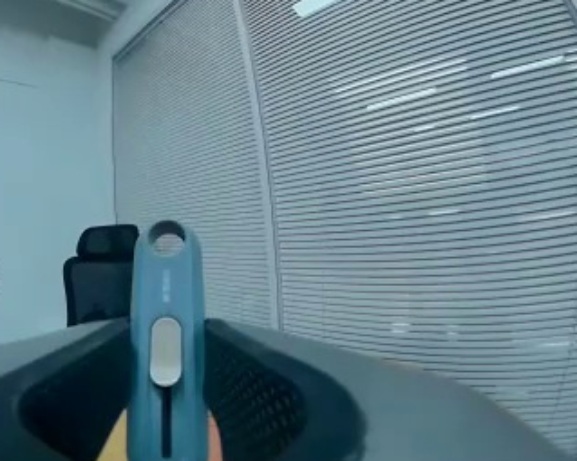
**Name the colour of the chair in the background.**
Black

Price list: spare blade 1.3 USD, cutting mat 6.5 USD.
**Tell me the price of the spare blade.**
The spare blade costs 1.3 USD.

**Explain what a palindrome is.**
A palindrome is a word or phrase that reads the same forwards and backwards.

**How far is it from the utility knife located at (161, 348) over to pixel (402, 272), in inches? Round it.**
33

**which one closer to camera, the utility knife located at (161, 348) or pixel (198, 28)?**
utility knife located at (161, 348)

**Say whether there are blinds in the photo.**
Yes, there are.

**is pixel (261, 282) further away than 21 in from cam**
yes

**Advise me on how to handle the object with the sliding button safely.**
Keep the blade retracted and grip the handle.

